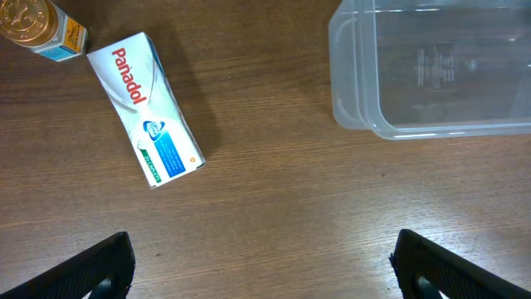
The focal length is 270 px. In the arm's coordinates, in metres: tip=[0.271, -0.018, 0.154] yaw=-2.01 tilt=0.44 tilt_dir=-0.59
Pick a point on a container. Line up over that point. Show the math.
Container: at (430, 56)
Spot straight below the gripper: (253, 180)
Gap right in the picture ≈ 0.179 m
Gap up in the picture ≈ 0.127 m
Picture right, in the arm's axes = (cos(yaw), sin(yaw)) = (cos(-2.01), sin(-2.01)) = (-0.425, -0.905)
Picture up, in the arm's axes = (-sin(yaw), cos(yaw)) = (0.905, -0.425)
Move = gap right · picture right + gap up · picture up = 0.179 · (-0.425, -0.905) + 0.127 · (0.905, -0.425) = (0.039, -0.216) m
Target = tip + move = (0.271, -0.018) + (0.039, -0.216) = (0.310, -0.234) m
Length of the move = √(0.039² + (-0.216)²) = 0.219 m
Lined up before the move (within 0.02 m)? 0.219 ≥ 0.02, so no
